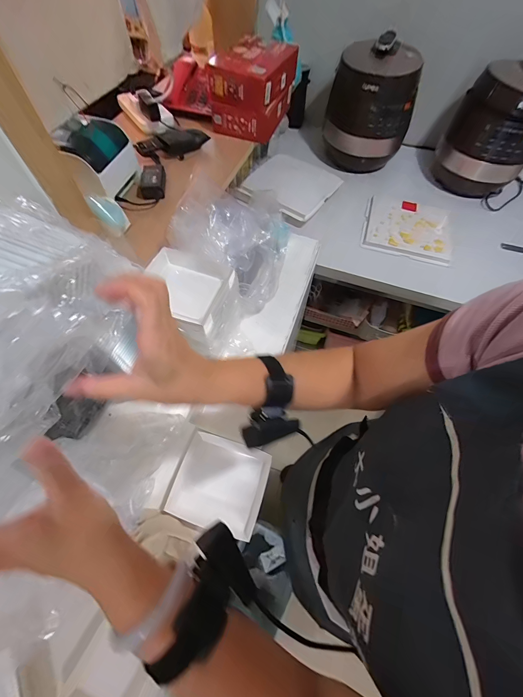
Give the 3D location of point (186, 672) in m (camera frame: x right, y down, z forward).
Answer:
(-0.054, 0.231, 0.203)

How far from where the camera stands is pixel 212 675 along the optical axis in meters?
0.21

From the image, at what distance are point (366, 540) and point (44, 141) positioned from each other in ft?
2.15

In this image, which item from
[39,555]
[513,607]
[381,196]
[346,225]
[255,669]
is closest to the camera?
[513,607]

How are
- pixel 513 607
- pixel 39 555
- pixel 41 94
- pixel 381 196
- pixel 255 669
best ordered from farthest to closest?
pixel 381 196 → pixel 41 94 → pixel 255 669 → pixel 39 555 → pixel 513 607

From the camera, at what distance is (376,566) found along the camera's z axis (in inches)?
10.04

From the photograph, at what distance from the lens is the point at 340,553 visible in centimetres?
31.9

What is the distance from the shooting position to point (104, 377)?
0.795ft

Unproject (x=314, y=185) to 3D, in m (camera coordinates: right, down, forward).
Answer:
(0.201, -0.616, 1.074)

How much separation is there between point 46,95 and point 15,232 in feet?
1.42

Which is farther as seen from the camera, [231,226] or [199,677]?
[231,226]

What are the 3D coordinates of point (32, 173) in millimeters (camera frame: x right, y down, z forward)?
(-329, -251, 410)

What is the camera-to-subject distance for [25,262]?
0.26m

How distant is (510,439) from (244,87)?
2.956 feet

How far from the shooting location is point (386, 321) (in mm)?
1071

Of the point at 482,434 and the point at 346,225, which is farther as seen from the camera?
the point at 346,225

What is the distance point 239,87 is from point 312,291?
668 millimetres

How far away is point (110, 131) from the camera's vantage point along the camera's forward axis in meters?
0.58

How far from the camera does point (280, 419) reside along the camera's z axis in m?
0.34

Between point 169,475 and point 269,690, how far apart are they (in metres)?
0.34

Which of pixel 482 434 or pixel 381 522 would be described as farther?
pixel 381 522

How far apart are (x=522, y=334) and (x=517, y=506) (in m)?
0.11

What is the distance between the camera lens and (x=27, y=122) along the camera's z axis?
38.4cm
